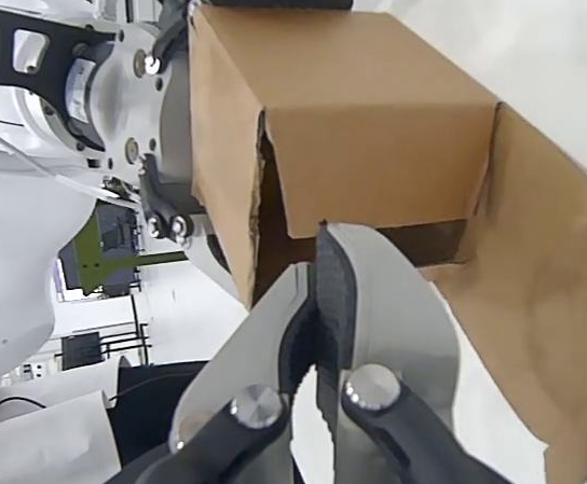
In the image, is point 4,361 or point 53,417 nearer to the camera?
point 4,361

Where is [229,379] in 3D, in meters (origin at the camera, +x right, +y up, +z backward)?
(-0.012, -0.025, -0.095)

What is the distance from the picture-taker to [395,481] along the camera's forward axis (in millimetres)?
77

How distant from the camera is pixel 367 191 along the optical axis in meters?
0.154

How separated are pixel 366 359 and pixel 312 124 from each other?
0.070 meters

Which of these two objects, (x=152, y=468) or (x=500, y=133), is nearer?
(x=152, y=468)

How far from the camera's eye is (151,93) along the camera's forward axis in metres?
0.226

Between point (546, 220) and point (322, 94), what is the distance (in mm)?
73

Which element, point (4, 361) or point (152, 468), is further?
point (4, 361)

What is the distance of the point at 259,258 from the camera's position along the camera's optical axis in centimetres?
17.0

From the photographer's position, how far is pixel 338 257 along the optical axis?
10.9 centimetres

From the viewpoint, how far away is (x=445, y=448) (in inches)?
2.90

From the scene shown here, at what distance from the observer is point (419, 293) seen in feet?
0.330

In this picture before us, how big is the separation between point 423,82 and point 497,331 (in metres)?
0.084

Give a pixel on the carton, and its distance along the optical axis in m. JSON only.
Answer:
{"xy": [356, 142], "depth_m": 0.145}

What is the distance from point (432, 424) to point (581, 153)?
91mm

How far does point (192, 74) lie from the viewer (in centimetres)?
19.8

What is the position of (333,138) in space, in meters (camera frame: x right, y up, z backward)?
(0.011, 0.030, -0.143)
